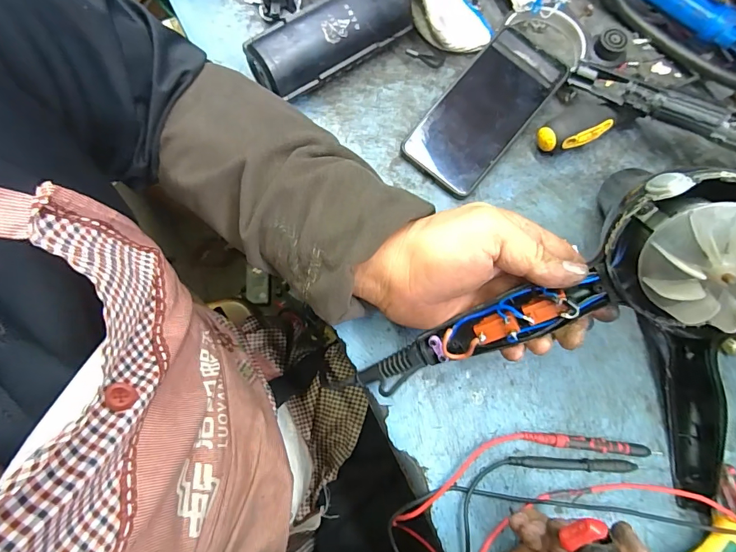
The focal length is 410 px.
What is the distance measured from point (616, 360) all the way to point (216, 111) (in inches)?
14.56

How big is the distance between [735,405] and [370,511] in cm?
36.1

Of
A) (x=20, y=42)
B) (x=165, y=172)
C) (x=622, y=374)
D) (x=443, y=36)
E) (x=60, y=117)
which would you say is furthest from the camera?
(x=443, y=36)

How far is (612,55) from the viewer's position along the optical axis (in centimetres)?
41.0

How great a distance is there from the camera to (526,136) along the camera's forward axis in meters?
0.397

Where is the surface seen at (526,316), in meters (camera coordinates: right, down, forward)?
(0.100, 0.025, 0.263)

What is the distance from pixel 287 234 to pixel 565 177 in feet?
0.890

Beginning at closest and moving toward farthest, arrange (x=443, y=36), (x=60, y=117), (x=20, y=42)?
(x=20, y=42) < (x=60, y=117) < (x=443, y=36)

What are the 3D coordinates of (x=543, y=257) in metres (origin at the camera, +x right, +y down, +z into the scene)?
(0.102, -0.011, 0.242)

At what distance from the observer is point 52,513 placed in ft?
0.542

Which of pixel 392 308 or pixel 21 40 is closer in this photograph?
pixel 21 40

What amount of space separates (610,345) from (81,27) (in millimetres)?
432

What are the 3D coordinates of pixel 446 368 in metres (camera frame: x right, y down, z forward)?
(0.064, 0.075, 0.338)

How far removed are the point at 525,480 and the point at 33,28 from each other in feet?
1.362

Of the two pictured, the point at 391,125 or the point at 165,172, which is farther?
the point at 391,125

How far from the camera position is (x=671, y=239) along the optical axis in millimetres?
215

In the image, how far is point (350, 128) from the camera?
15.13 inches

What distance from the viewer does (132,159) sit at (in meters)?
0.293

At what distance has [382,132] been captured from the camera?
0.386m

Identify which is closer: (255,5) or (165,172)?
(165,172)

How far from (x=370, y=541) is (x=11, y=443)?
1.339 feet

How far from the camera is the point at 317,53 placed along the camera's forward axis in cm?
35.6

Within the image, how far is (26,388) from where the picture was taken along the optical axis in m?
0.170
